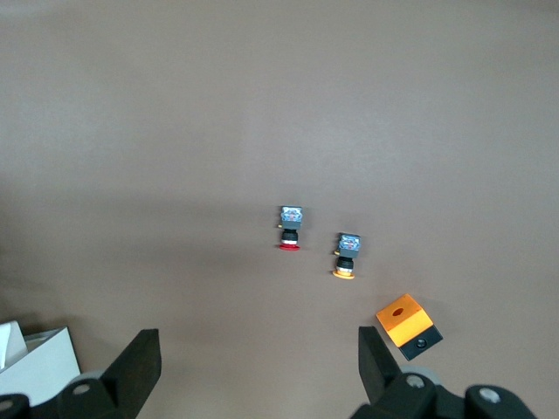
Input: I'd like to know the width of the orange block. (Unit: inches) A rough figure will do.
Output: 3 inches
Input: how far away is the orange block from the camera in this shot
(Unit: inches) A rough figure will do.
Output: 22 inches
